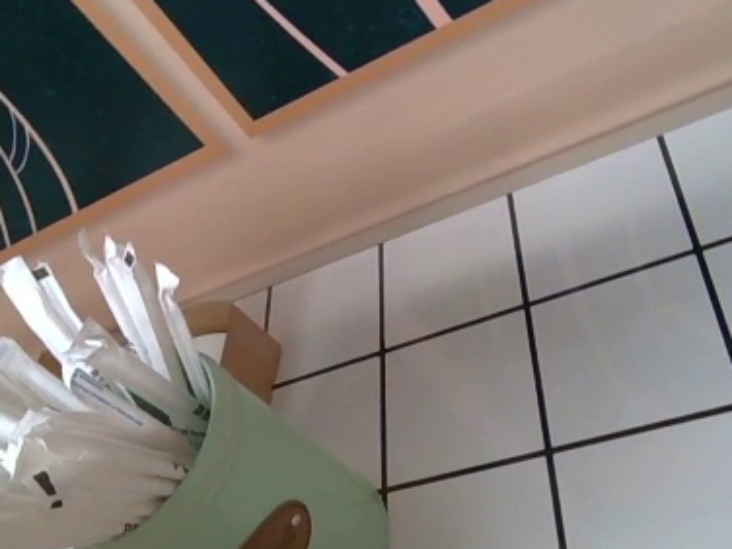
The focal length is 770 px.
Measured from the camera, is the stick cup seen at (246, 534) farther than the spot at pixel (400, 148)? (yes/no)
No.

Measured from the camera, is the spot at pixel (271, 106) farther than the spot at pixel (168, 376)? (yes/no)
Yes.

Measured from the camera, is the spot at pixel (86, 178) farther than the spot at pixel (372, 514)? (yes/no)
Yes.

